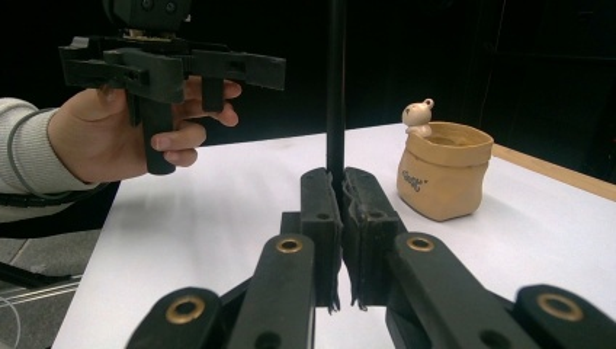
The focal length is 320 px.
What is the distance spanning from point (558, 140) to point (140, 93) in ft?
5.011

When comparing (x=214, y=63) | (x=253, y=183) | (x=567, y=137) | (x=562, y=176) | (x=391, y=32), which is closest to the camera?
(x=214, y=63)

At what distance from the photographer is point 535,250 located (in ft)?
0.858

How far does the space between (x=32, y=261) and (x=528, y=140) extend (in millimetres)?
1948

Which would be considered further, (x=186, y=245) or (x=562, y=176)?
(x=562, y=176)

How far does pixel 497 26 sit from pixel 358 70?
1.989ft

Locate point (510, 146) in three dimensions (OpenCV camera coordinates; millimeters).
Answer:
(870, -120, 1344)

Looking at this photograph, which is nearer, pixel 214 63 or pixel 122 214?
pixel 214 63

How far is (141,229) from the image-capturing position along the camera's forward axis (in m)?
0.295

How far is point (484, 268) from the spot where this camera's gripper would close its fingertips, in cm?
19.4

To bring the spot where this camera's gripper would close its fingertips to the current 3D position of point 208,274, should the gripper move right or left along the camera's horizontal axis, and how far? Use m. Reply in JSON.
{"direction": "left", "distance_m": 0.084}

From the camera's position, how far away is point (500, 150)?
51.8 centimetres

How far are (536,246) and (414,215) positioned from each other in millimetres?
102

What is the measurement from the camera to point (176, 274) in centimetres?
24.0

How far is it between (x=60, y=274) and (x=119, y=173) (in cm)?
105.2

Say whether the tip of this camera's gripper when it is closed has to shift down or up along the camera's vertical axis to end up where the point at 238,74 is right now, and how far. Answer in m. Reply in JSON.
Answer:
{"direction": "up", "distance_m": 0.090}

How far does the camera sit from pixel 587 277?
23.3cm

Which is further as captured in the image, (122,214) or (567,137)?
(567,137)

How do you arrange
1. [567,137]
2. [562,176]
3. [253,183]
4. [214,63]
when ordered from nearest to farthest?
1. [214,63]
2. [253,183]
3. [562,176]
4. [567,137]

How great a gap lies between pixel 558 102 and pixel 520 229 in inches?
48.56

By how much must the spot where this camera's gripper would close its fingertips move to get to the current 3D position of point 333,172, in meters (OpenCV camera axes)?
(-0.002, -0.007, -0.024)

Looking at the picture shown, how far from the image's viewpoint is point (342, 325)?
0.197 metres

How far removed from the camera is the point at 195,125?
0.911 ft

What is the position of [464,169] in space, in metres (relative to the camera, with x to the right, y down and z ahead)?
(0.138, -0.004, 0.277)

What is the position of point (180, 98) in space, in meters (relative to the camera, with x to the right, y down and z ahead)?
(-0.068, -0.041, 0.170)

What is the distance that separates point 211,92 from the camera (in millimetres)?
267

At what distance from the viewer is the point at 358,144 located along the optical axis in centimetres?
50.3
